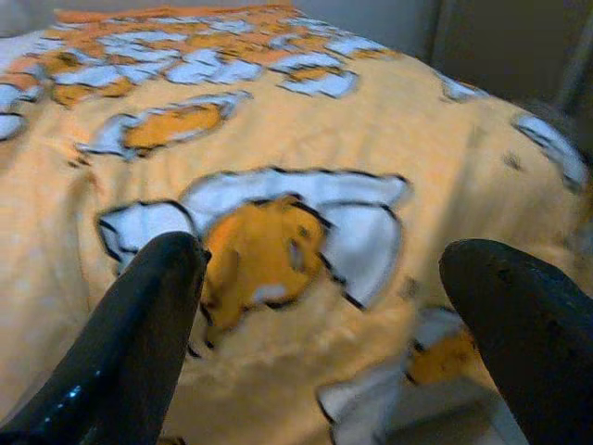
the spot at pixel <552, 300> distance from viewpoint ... 2.6 inches
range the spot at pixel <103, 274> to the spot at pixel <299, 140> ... 9.8 inches
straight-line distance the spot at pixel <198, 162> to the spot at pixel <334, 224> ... 6.5 inches
